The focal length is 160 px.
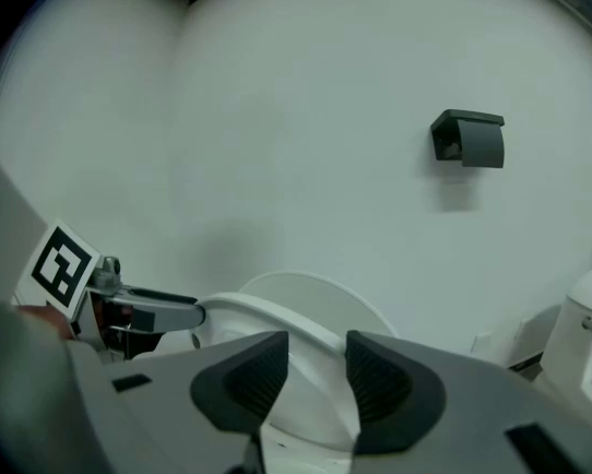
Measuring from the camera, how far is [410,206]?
0.375 m

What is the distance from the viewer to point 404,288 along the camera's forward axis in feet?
1.358

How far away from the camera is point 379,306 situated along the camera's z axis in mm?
447

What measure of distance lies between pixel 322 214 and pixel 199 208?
1.605ft

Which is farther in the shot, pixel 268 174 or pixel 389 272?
pixel 268 174

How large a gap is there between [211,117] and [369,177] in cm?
60.8

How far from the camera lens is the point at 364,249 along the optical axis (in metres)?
0.439

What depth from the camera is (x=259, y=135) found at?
48.2 centimetres

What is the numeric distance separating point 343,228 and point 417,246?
21.6cm

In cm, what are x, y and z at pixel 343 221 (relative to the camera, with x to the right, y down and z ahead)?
(13.1, -4.5, 44.5)

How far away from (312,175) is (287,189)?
0.278 feet

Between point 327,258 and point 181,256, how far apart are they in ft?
2.247

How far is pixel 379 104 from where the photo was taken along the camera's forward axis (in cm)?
34.9

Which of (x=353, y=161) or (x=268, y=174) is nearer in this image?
(x=353, y=161)

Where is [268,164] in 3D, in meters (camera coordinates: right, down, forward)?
(-0.087, -0.222, 0.489)

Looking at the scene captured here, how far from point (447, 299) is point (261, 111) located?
83.5cm

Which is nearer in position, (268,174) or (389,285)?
(389,285)

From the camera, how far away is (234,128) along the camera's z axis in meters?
0.506

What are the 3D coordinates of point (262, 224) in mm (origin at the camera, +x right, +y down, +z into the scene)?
(-108, -41, 534)

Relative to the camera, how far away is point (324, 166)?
0.435m

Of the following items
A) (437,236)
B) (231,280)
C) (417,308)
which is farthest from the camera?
(231,280)

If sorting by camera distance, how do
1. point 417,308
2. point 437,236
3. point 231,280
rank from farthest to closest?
point 231,280, point 417,308, point 437,236

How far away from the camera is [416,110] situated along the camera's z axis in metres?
0.317
